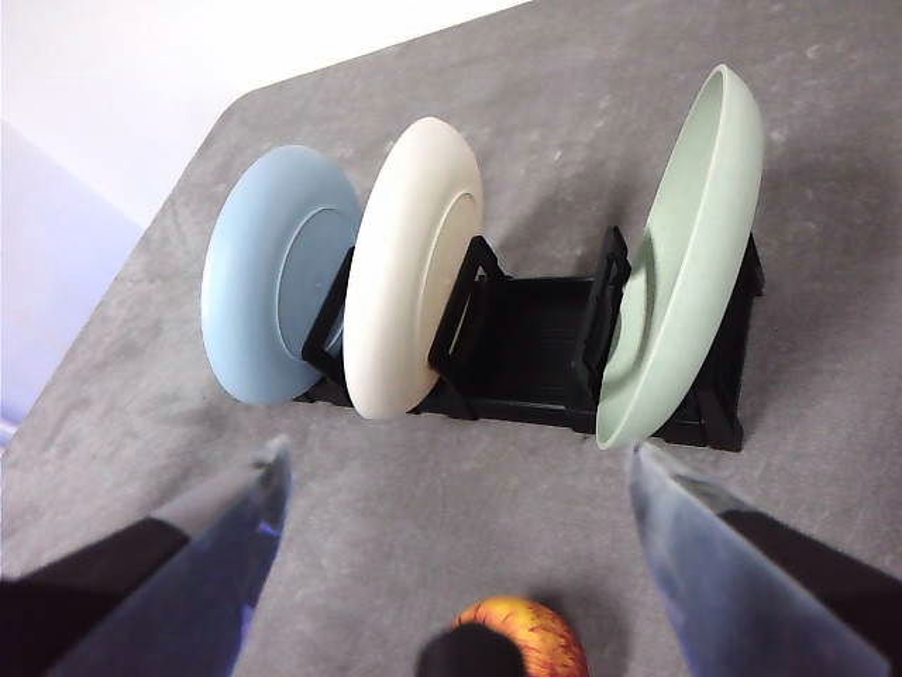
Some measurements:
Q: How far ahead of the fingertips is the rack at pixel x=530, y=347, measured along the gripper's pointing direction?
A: ~31.5 cm
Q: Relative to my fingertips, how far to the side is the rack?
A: 5.1 cm right
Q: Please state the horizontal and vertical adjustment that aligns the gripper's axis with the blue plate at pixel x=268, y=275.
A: 12.8 cm left, then 4.3 cm down
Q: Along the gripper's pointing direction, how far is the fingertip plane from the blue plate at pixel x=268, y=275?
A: ~29.3 cm
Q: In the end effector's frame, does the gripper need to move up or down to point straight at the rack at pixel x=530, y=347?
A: down
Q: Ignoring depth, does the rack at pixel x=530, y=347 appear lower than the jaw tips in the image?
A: no
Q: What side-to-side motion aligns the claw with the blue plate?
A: 12.8 cm left
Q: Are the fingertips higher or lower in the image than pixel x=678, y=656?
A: higher
